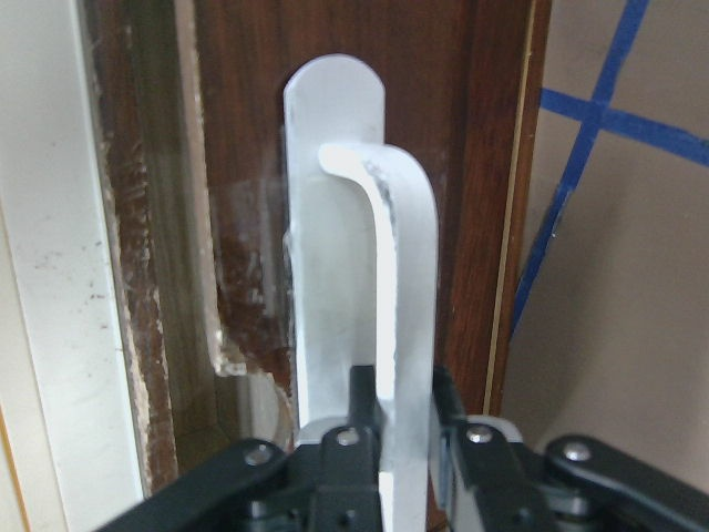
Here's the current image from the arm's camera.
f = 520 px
| z offset pixel x=409, y=55 from pixel x=346, y=355 | 1 inch |
| estimated depth of pixel x=456, y=218 | 10 inches |
| pixel x=628, y=388 z distance from camera | 10 inches |
| closer one (pixel x=689, y=95, pixel x=265, y=369) | pixel x=265, y=369 |
| camera range to pixel x=238, y=89 | 5 inches |
